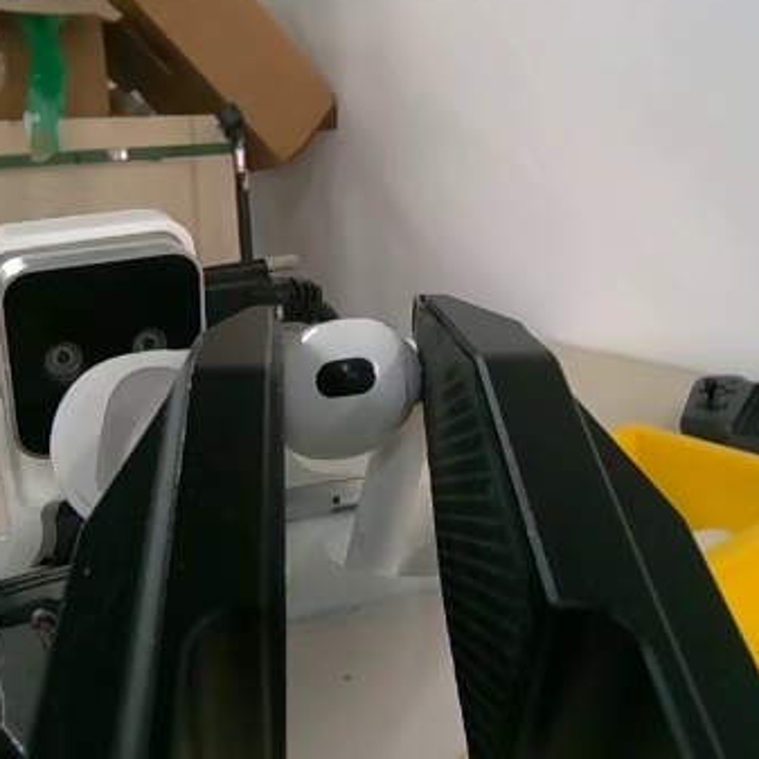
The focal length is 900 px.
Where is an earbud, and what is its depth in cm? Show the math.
Pixel: (352, 374)
Edges: (352, 318), (352, 456)
Span in the image = 456 − 318 = 138 px
Physical span ≈ 1.5 cm
Depth = focal length × physical span ÷ span in the image = 900 × 1.5 ÷ 138 = 9.8 cm
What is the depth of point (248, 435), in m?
0.068
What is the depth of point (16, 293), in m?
0.182
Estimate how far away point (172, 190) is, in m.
1.233
